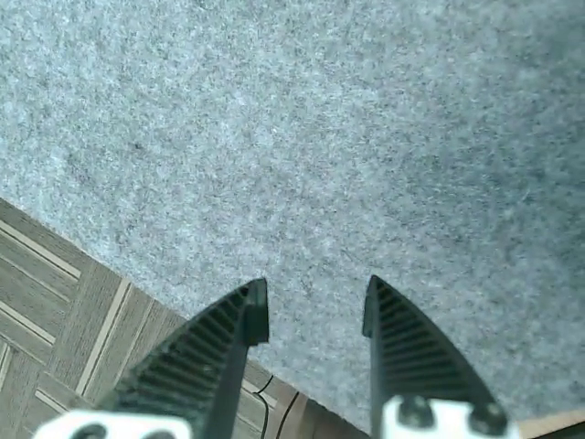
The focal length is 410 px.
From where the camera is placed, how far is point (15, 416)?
127.2cm

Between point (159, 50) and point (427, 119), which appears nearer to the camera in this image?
point (427, 119)

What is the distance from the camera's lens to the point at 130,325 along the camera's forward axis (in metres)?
1.090

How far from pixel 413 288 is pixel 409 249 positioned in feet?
0.067

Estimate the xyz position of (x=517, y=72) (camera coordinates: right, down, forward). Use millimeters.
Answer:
(97, -63, 177)

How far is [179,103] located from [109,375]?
112.1 cm

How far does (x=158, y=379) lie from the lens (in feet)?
0.292

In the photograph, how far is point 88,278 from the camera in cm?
109.9

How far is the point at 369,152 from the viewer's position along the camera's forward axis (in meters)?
0.199

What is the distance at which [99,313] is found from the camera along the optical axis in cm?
110.6

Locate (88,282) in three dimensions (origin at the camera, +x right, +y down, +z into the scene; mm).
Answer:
(-540, 165, 1101)

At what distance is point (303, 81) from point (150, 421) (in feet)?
0.542

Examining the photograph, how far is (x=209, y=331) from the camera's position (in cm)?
10.7

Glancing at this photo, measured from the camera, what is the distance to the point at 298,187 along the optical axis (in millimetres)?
211

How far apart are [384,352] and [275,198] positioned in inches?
5.09

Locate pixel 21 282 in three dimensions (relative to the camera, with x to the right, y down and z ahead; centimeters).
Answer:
(-75.3, 17.3, 115.6)

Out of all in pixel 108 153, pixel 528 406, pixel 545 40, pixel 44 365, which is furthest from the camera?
pixel 44 365

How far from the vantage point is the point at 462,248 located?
19.7 cm

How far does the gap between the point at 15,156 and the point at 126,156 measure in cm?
7.7

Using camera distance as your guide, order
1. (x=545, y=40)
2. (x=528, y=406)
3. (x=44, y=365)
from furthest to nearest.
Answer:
(x=44, y=365)
(x=528, y=406)
(x=545, y=40)

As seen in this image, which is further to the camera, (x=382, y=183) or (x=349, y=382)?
(x=349, y=382)

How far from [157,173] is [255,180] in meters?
0.057
